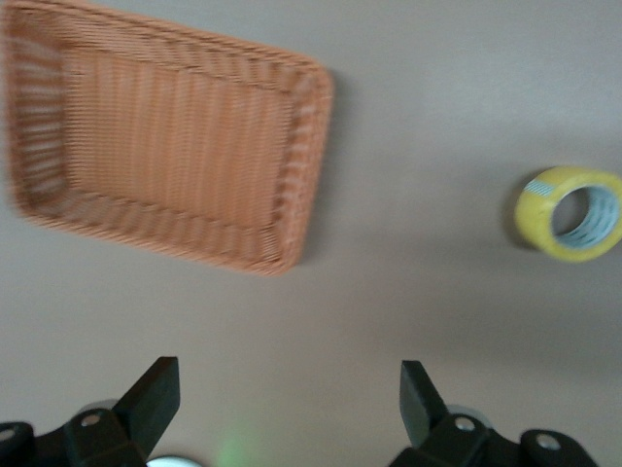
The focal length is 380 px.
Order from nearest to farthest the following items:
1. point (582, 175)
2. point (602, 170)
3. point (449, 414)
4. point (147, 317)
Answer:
point (449, 414) → point (582, 175) → point (602, 170) → point (147, 317)

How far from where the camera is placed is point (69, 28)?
1.309 ft

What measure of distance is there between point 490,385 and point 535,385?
0.226 feet

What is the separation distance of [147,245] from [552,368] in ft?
1.937

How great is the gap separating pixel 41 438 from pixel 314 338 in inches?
17.92

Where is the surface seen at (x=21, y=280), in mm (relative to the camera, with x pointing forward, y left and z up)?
(526, 412, -61)

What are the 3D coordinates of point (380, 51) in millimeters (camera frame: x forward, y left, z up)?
(425, -75, 212)

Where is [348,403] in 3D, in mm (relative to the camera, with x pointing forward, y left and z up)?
(578, -53, -255)

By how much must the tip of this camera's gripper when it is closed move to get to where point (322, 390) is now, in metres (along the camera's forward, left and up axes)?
(0.408, -0.023, -0.170)

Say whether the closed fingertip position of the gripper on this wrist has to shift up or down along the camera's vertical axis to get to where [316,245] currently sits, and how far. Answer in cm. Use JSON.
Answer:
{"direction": "up", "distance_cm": 5.2}

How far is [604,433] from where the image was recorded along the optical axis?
587mm

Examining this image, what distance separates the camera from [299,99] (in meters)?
0.434

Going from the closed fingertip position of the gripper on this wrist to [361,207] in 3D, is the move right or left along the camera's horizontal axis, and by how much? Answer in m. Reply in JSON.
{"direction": "right", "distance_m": 0.070}

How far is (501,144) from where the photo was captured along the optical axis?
1.496 ft

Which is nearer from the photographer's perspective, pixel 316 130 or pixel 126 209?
pixel 316 130

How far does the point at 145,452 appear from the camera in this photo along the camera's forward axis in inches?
5.09

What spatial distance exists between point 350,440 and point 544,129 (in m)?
0.527

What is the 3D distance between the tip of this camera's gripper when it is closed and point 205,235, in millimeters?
337

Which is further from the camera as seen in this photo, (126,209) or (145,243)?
(126,209)

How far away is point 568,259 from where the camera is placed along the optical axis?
45.7cm

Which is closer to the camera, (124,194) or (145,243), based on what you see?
(145,243)

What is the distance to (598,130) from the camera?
1.475ft

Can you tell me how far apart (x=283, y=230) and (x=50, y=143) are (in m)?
0.299

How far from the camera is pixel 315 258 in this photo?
19.90 inches

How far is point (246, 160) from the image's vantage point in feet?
1.522

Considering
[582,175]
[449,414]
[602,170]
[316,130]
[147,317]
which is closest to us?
[449,414]

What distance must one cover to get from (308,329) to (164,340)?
0.212m
